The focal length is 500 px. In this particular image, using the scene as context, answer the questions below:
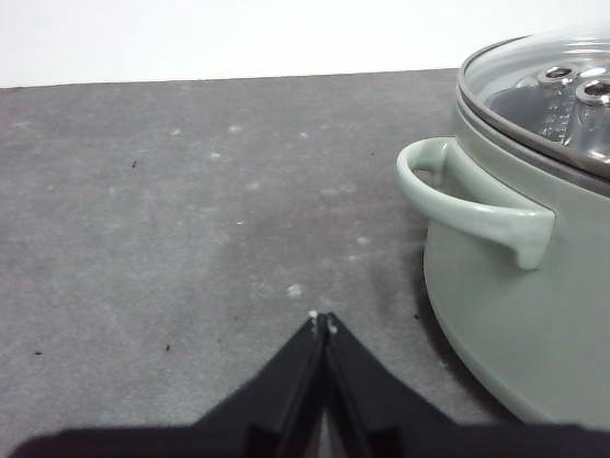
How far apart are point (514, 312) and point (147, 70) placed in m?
0.66

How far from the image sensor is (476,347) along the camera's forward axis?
22.6 cm

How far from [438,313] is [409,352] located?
0.04m

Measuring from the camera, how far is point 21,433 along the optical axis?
0.809 ft

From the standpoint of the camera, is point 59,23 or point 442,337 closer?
point 442,337

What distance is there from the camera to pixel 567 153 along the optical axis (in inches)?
6.43

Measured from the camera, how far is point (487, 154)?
19.6cm

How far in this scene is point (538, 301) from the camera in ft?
0.61

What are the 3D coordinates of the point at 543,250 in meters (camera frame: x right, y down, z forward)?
(0.086, 0.008, 0.176)

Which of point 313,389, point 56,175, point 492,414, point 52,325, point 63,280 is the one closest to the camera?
point 313,389

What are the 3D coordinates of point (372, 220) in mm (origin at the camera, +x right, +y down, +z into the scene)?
(54, -7, 399)

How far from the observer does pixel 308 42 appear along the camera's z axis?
721mm

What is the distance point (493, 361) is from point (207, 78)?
0.63 metres

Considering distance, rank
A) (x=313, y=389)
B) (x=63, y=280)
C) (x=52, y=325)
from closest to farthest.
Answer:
(x=313, y=389), (x=52, y=325), (x=63, y=280)

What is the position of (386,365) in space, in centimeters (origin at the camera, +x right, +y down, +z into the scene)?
(4.5, 7.5, 27.3)

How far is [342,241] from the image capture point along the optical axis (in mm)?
374

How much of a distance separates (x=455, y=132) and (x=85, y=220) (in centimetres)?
31.1

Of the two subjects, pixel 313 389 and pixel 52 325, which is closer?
pixel 313 389

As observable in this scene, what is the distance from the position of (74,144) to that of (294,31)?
34.4cm

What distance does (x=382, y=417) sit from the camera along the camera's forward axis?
7.9 centimetres

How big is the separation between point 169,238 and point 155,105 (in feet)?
1.04

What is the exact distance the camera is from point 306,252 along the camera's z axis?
0.36m

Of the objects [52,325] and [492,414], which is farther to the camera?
[52,325]
